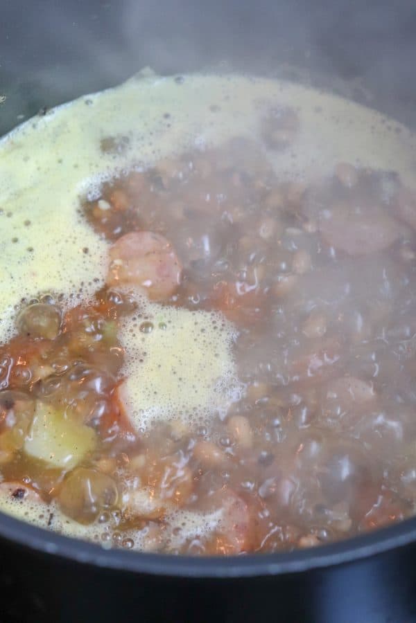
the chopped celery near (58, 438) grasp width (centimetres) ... 2
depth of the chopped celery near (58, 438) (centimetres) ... 34
